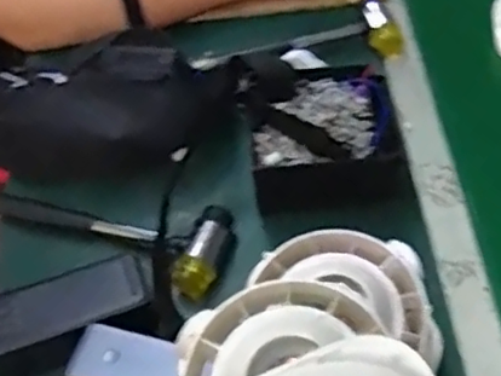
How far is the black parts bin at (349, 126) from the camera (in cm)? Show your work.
Opposite edges: (252, 145), (401, 145)
Real size ≈ 14.2 cm
Size in the image = 401 - 252 = 149 px
Focal length ≈ 740 px
Distance from the camera = focal length · real size / size in the image = 740 · 14.2 / 149 = 70.5 cm
